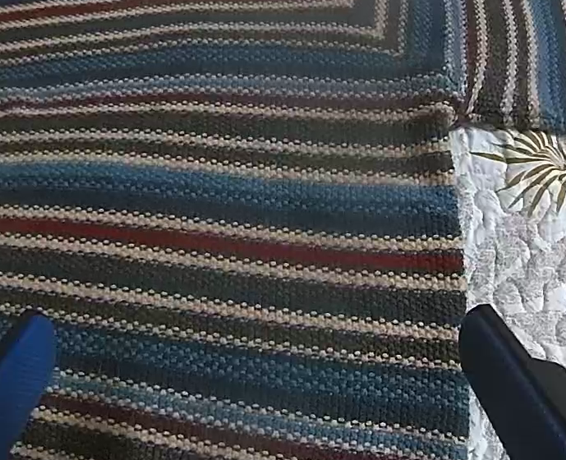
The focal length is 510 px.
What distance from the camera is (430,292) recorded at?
0.264 m

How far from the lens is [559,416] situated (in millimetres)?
78

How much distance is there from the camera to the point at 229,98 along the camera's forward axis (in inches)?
12.53

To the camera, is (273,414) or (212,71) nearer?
(273,414)

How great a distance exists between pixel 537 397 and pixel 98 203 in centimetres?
25.9

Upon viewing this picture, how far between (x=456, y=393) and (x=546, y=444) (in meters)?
0.173

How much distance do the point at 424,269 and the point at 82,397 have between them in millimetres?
195

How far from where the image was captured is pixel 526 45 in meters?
0.336

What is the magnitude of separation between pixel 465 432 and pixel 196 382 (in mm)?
139

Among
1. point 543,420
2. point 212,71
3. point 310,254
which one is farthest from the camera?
point 212,71

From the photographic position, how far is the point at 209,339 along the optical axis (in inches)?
10.07

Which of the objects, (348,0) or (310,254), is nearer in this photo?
(310,254)

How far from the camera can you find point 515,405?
0.092m

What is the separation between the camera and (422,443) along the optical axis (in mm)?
233

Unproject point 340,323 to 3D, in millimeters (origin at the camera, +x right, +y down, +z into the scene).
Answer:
(30, 49, 261)

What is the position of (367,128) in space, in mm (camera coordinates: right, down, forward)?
(53, -62, 305)

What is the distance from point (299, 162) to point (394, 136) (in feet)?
0.200

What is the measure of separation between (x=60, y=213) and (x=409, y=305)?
207mm

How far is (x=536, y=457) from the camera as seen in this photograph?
8.2 centimetres

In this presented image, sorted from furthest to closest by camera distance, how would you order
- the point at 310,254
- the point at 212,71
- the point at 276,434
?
the point at 212,71, the point at 310,254, the point at 276,434

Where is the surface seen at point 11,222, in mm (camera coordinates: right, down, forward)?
(-165, -1, 277)

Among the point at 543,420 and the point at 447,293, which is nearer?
the point at 543,420

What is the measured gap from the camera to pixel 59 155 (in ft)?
0.970
